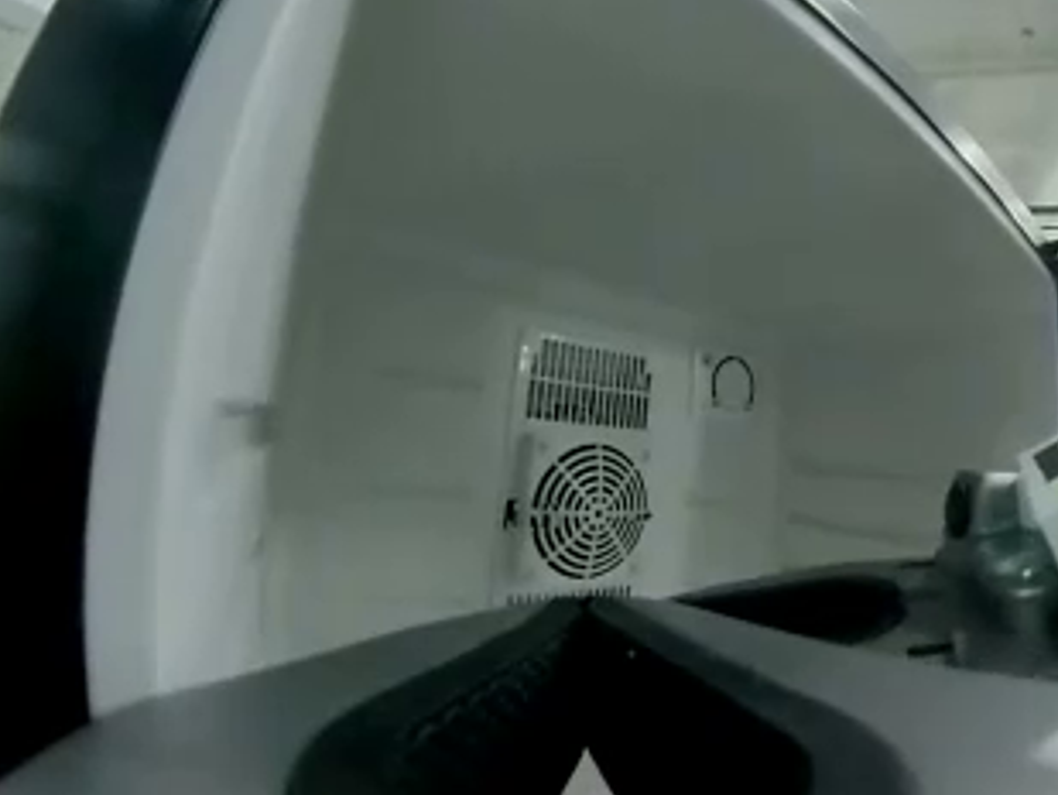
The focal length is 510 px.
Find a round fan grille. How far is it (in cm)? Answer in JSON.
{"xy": [590, 502], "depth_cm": 29.7}
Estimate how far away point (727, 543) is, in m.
0.357
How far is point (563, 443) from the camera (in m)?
0.298
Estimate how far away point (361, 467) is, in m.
0.240
